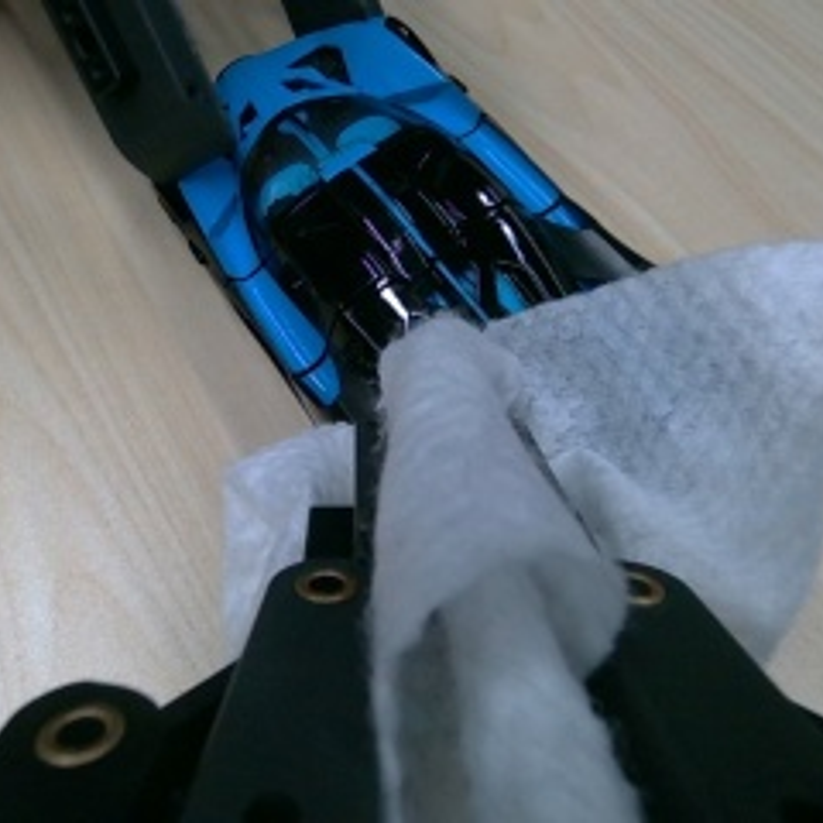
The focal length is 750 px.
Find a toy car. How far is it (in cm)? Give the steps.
Position in the image: (368, 214)
Endpoints: (192, 249), (437, 67)
Size in pixels = √((437 − 192)² + (249 − 67)²) = 305 px
True size ≈ 6.5 cm
Distance = focal length × true size / size in pixels = 750 × 6.5 / 305 = 16.0 cm
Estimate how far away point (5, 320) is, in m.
0.166
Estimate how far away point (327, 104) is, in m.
0.152
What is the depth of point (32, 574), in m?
0.137
